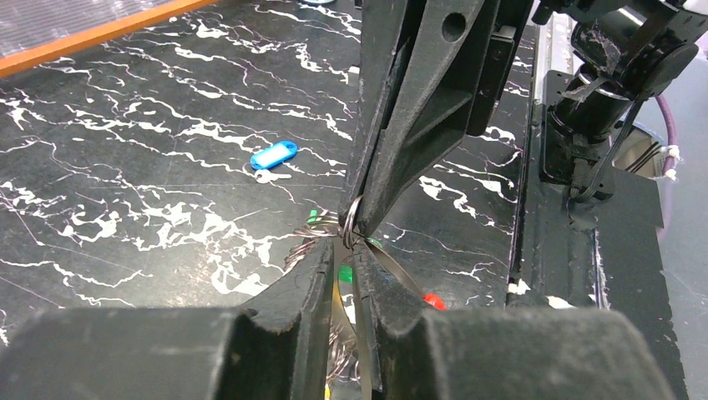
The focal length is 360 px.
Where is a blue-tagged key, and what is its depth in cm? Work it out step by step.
Position in the image: (281, 152)
Edge pixels: (252, 166), (294, 145)
Apparent span = sqrt((294 - 252)^2 + (166 - 145)^2) = 47 px
Physical span: about 4.7 cm
Depth = focal length * physical span / apparent span = 360 * 4.7 / 47 = 36.0 cm
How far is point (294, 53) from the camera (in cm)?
45.5
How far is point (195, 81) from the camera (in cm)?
40.8
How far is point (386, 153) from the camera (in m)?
0.133
